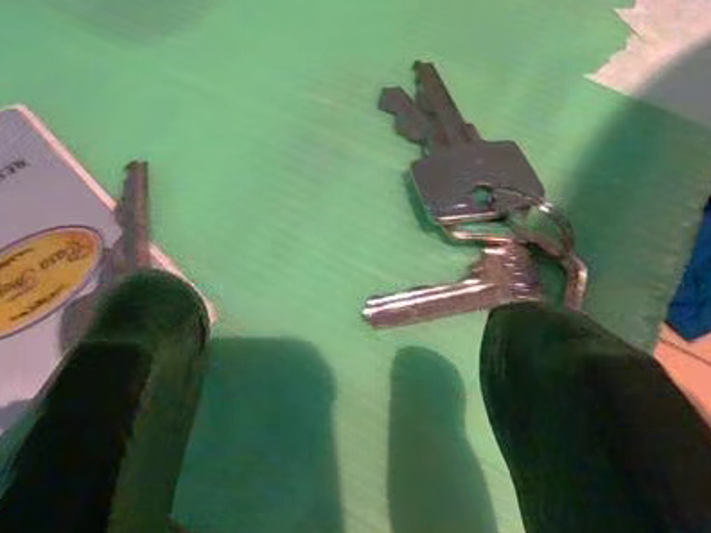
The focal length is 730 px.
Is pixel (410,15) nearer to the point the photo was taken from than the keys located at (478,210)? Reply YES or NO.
NO
